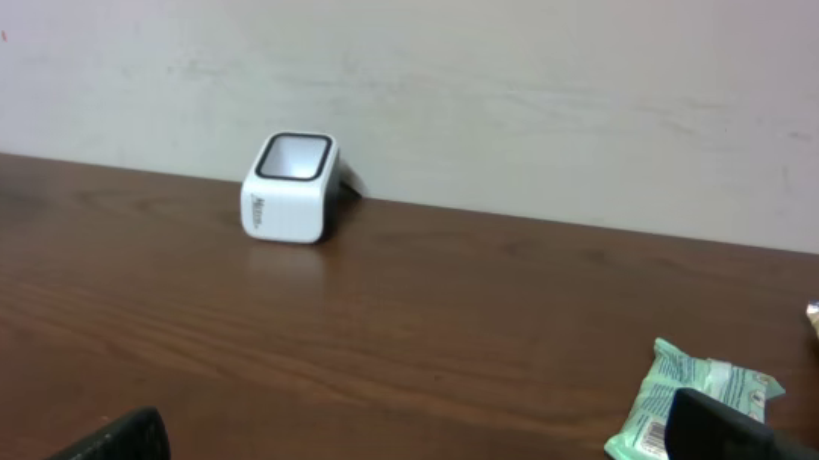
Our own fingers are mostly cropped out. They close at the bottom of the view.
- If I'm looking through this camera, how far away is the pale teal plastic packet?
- Around 29.4 cm
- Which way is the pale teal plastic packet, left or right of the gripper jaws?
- Right
